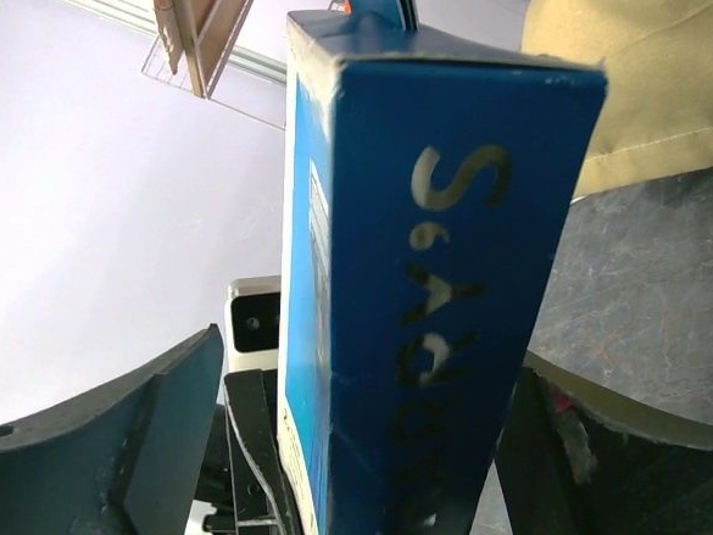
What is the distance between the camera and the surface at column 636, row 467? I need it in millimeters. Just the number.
65
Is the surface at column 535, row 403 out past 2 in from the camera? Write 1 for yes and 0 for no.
1
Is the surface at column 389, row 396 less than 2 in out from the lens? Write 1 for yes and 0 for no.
0
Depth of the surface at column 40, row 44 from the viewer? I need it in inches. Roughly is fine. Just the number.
34
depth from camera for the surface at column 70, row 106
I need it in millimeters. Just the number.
870
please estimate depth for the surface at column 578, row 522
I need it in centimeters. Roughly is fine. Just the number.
8
